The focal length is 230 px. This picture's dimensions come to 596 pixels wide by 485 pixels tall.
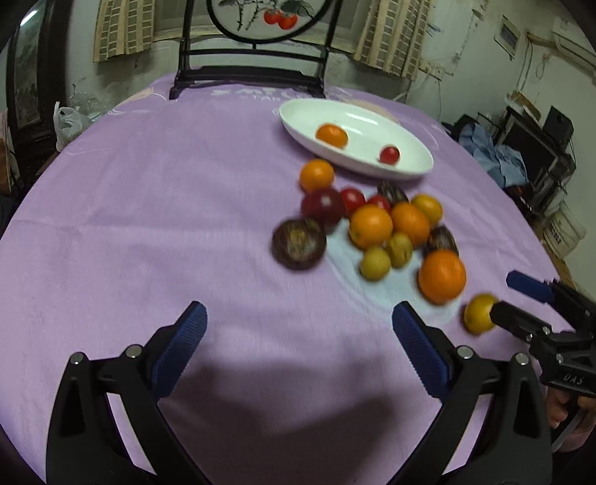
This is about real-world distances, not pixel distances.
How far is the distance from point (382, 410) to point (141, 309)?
17.2 cm

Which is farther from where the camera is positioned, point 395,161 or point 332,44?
point 332,44

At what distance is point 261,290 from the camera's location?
0.524 ft

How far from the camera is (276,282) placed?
16.6 centimetres

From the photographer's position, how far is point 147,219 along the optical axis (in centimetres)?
17.6

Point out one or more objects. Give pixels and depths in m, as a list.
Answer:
- cherry tomato [389,154]: 0.289 m
- big orange [442,276]: 0.161 m
- lone dark fruit [299,243]: 0.170 m
- yellow-green fruit [477,313]: 0.150 m
- white oval plate [367,124]: 0.404 m
- purple cloth [146,223]: 0.173 m

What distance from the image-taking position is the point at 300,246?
0.555 ft

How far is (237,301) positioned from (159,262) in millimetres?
69

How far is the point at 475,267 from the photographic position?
0.22 meters

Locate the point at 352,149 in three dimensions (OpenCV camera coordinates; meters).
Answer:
(0.084, -0.140, 0.329)

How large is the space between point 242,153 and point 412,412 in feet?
1.01

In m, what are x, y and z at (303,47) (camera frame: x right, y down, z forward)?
(0.024, -0.939, 0.842)

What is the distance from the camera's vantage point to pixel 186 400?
100 millimetres

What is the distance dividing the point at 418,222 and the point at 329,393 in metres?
0.16

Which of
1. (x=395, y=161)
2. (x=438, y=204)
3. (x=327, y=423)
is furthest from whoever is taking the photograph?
(x=395, y=161)

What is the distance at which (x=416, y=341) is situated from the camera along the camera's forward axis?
0.273 ft

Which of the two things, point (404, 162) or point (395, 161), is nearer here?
point (395, 161)

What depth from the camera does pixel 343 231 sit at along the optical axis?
21.4 centimetres
